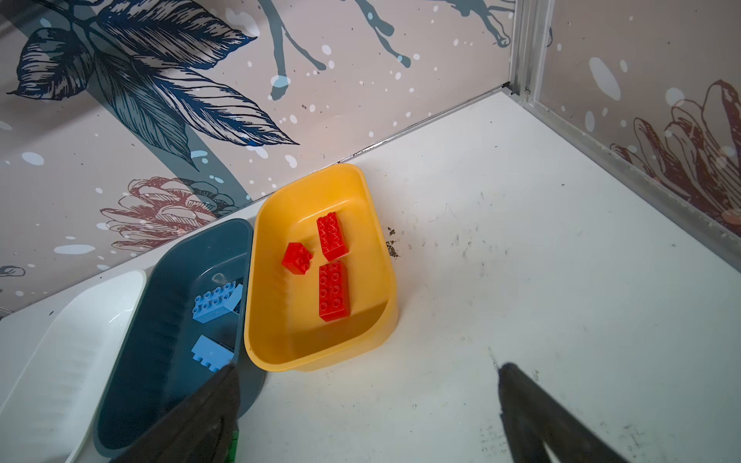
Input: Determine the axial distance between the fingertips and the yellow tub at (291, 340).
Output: 6.3 inches
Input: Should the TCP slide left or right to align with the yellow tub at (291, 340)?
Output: Left
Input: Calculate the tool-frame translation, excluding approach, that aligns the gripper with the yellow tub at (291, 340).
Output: Left 3.5 inches, down 6.5 inches
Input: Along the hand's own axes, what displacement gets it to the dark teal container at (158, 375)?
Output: Left 10.2 inches, down 8.3 inches, forward 5.9 inches
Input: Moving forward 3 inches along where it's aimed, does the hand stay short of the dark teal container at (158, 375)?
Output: Yep
